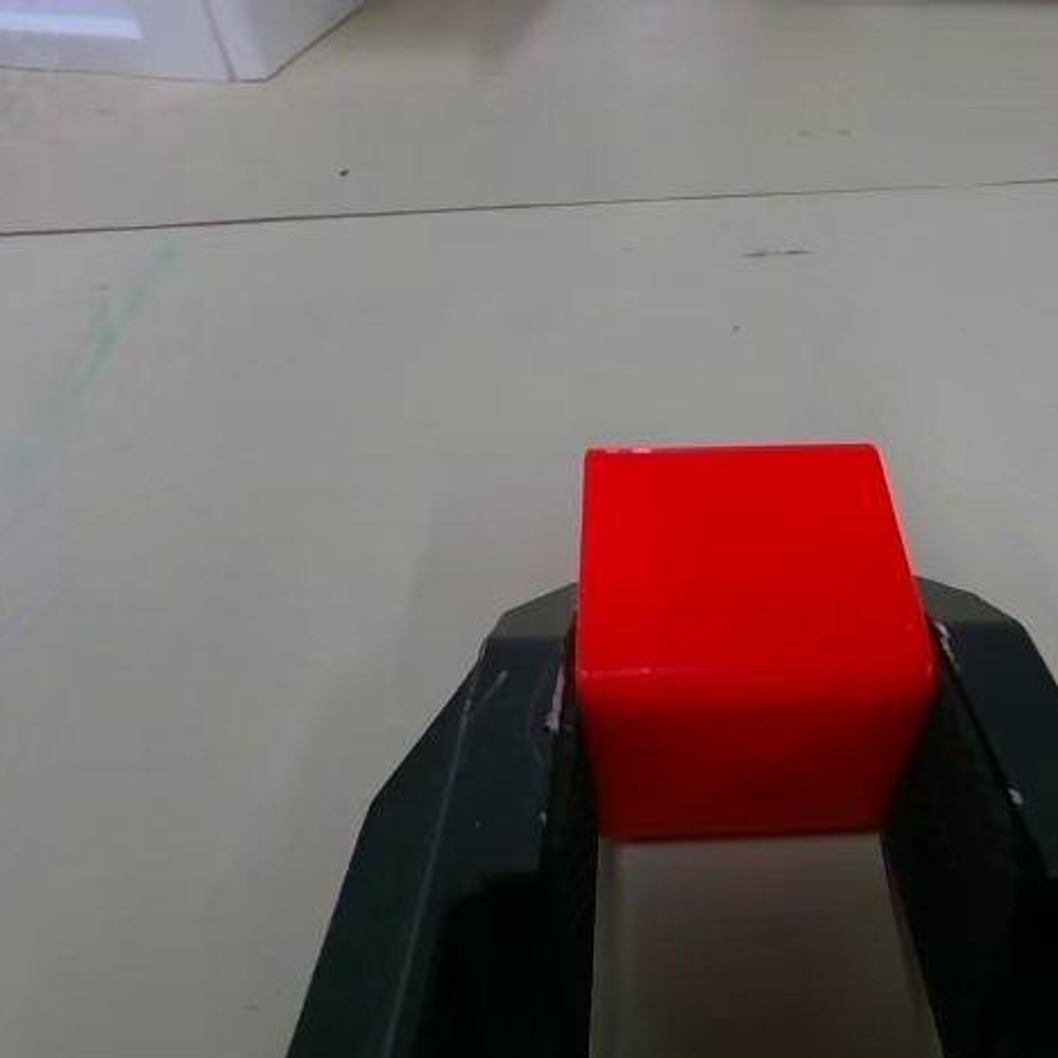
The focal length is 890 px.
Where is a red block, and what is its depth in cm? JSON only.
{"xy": [757, 667], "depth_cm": 6.9}
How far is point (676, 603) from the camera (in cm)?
7.3
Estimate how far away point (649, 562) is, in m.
0.076
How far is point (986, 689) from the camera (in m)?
0.065
